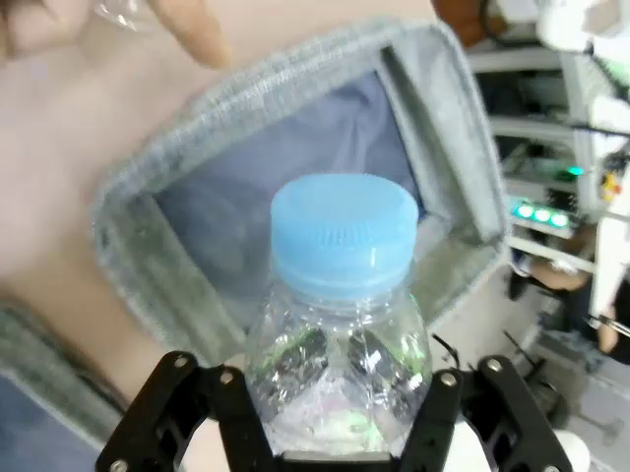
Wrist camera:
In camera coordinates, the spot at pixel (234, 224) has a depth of 28.0 centimetres.
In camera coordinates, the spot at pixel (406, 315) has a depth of 9.7 centimetres.
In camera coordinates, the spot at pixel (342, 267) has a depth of 8.4 centimetres.
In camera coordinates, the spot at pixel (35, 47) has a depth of 16.3 centimetres.
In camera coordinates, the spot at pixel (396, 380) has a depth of 9.4 centimetres.
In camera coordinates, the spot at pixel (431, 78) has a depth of 26.2 centimetres.
